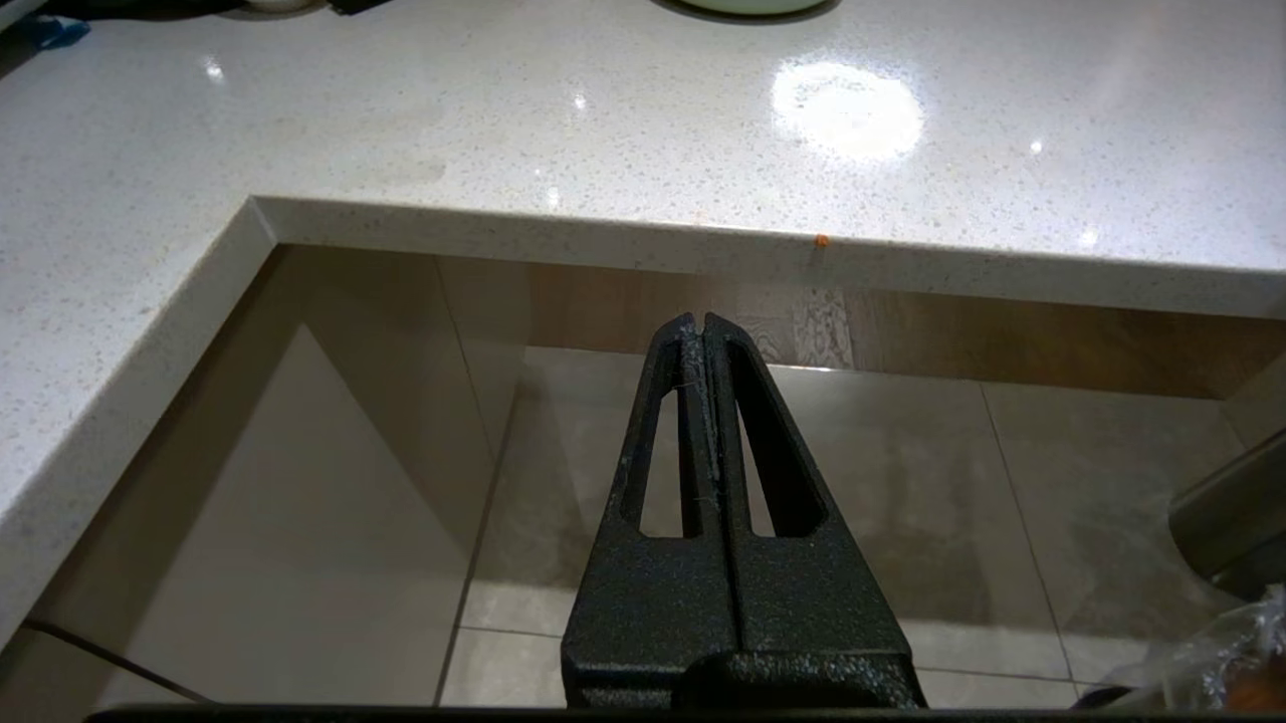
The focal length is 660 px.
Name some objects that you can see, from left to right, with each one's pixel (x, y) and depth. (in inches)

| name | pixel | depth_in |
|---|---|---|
| metal trash can | [1230, 527] | 43.0 |
| clear plastic bag | [1238, 662] | 29.8 |

